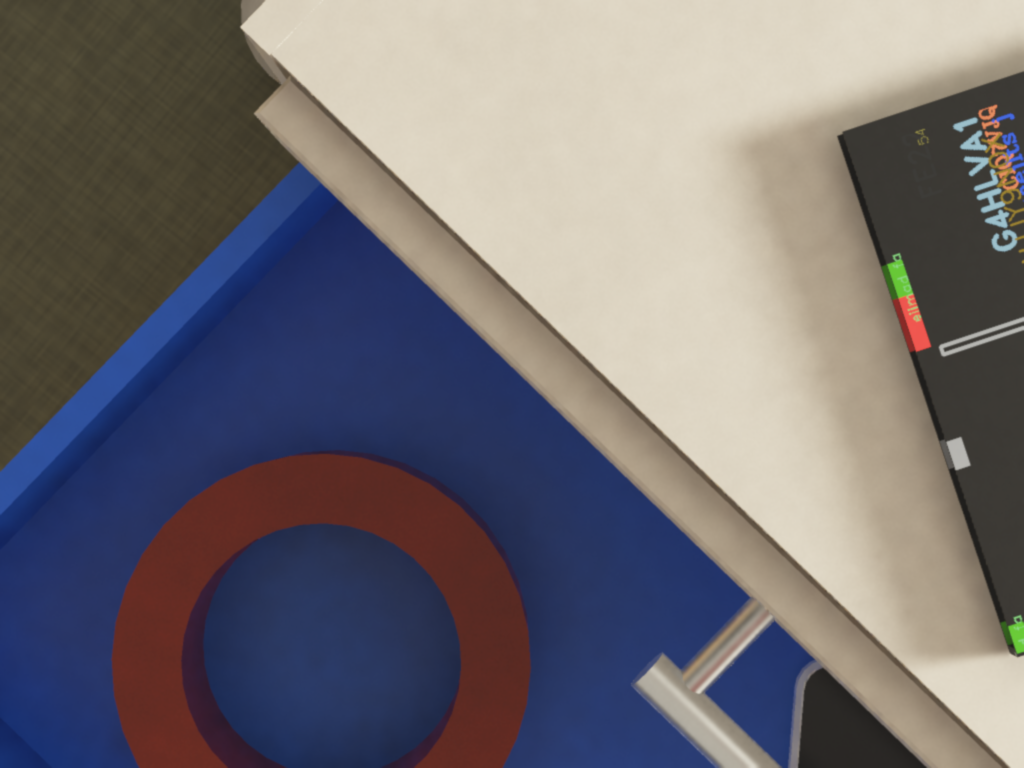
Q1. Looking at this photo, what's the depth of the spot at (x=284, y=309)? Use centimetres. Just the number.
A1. 72

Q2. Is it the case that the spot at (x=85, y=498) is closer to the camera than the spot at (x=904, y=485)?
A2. No.

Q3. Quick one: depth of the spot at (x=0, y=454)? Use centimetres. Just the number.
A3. 100

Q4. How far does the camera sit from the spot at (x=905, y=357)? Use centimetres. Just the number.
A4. 54

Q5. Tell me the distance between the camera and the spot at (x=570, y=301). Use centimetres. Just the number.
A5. 54

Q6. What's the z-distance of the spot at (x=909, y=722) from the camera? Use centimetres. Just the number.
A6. 55

